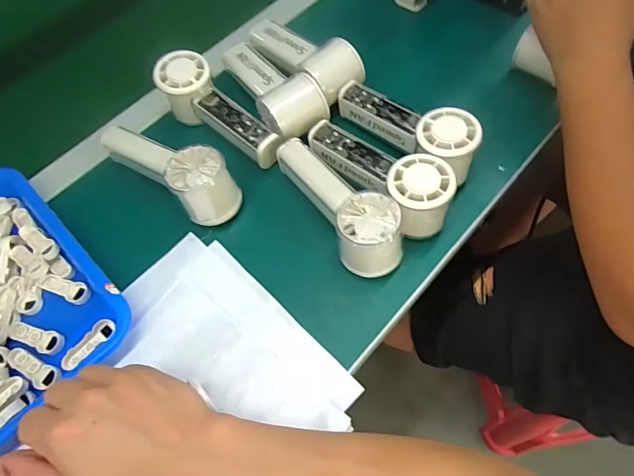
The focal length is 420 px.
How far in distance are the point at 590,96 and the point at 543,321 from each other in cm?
27.2

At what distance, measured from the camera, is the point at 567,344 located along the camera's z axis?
0.49 m

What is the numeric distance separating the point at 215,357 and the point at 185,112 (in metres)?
0.26

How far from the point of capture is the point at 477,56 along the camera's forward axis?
1.677 ft

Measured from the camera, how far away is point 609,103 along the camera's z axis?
0.34 metres

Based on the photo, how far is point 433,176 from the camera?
35.6cm

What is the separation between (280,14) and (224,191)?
0.885ft

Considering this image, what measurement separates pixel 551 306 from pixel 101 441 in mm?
483

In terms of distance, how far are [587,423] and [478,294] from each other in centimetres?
19.5

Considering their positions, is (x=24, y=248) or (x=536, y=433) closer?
(x=24, y=248)

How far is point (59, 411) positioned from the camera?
25.4 centimetres

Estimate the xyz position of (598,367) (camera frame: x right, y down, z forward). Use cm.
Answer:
(32.5, 14.9, 47.9)

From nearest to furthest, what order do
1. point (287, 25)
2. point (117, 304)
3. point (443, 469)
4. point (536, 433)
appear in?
point (443, 469) < point (117, 304) < point (287, 25) < point (536, 433)

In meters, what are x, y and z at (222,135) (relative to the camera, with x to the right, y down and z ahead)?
(-0.102, -0.110, 0.450)

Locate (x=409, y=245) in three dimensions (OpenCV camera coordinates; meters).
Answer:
(0.088, 0.007, 0.394)

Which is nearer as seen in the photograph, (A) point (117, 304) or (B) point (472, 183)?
(A) point (117, 304)

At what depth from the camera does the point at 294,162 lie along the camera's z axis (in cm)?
40.2

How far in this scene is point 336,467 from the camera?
10.51 inches

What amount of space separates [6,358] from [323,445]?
287 millimetres

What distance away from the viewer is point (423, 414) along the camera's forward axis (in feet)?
3.26

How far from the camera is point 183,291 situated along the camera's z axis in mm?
388

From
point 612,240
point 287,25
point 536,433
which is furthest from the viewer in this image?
point 536,433
